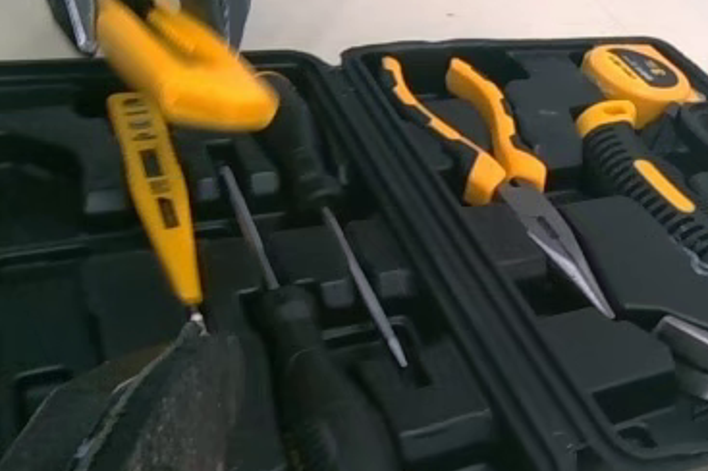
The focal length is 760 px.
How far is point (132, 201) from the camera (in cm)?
24.2
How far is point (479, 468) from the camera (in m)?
0.203
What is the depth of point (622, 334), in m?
0.235
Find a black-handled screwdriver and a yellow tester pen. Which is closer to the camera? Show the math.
Black-handled screwdriver: at (336, 441), depth: about 18.3 cm
Yellow tester pen: at (153, 170), depth: about 24.6 cm
Compare the depths: 18.3 < 24.6
Closer to the camera: black-handled screwdriver
